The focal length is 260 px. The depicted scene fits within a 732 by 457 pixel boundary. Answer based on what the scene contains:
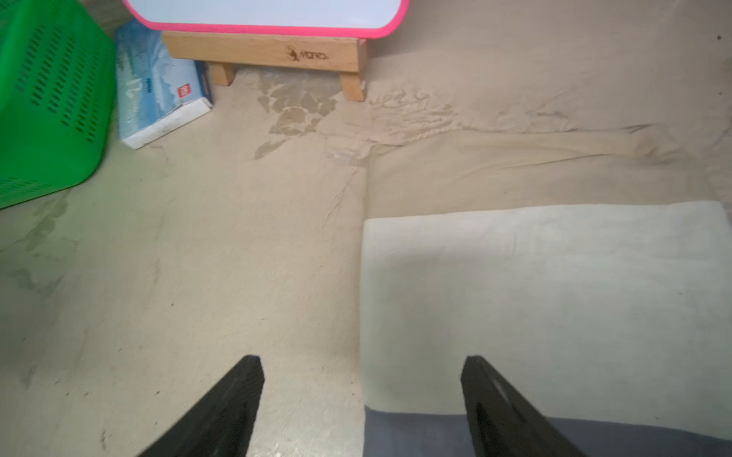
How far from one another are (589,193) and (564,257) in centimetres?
4.9

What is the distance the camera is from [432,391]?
0.540 ft

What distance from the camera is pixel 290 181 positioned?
0.233 metres

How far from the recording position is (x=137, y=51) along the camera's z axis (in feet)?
1.006

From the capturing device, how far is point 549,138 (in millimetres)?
198

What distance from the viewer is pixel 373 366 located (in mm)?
174

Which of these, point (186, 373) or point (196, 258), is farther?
point (196, 258)

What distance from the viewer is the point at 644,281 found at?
158 millimetres

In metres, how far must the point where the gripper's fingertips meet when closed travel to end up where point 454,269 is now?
0.111

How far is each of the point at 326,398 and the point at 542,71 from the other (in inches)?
11.58

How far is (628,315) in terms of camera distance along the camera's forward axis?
0.155m

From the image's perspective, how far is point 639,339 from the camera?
15.1cm

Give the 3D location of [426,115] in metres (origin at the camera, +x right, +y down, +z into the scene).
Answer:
(0.057, -0.091, 0.225)

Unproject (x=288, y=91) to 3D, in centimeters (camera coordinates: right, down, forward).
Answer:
(-7.6, -13.0, 26.5)

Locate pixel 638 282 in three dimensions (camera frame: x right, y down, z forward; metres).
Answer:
(0.171, 0.032, 0.158)

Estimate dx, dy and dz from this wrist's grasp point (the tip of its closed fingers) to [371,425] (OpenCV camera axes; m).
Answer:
(0.005, 0.061, 0.058)

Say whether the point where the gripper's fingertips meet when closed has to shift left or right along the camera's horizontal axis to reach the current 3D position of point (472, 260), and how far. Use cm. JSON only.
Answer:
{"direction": "right", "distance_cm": 7.7}

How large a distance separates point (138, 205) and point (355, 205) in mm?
226

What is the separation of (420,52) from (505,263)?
0.649 ft

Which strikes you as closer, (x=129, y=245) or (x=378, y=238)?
(x=378, y=238)

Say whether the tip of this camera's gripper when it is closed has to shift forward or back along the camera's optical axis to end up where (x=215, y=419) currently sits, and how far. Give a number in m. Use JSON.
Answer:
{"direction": "back", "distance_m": 0.027}

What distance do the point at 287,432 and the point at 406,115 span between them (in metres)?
0.246

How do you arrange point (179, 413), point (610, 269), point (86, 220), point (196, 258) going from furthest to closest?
point (86, 220) → point (196, 258) → point (179, 413) → point (610, 269)

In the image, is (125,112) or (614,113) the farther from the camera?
(125,112)

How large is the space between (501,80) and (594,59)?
7.3 cm

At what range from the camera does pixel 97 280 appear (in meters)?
0.242

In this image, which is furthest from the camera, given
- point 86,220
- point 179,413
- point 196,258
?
point 86,220
